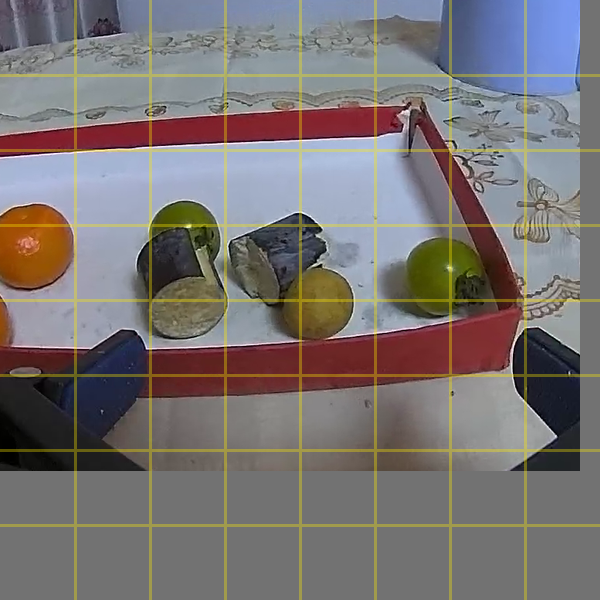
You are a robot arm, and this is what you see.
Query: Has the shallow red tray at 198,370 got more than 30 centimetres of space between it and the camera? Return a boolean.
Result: false
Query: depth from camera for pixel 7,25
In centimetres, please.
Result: Looking through the camera, pixel 7,25 is about 111.1 centimetres away.
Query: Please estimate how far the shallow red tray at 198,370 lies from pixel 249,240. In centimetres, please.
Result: The real-world distance between the shallow red tray at 198,370 and pixel 249,240 is approximately 6.7 centimetres.
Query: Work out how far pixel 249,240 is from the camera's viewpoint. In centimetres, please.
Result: Relative to the camera, pixel 249,240 sits at a depth of 24.8 centimetres.
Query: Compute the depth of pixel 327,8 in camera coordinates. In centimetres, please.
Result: Pixel 327,8 has a depth from the camera of 114.2 centimetres.
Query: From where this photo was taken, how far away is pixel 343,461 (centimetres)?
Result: The estimated depth of pixel 343,461 from the camera is 19.3 centimetres.
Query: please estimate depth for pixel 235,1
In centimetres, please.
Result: Pixel 235,1 appears at a camera distance of 120.8 centimetres.
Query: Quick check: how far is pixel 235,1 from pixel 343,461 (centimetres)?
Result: Pixel 343,461 lies at a distance from pixel 235,1 of about 118.6 centimetres.
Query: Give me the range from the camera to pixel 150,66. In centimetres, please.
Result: Seen from the camera, pixel 150,66 lies at a depth of 55.2 centimetres.
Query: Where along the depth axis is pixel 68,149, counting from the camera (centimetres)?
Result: From the viewpoint of this photo, pixel 68,149 is 35.2 centimetres away.
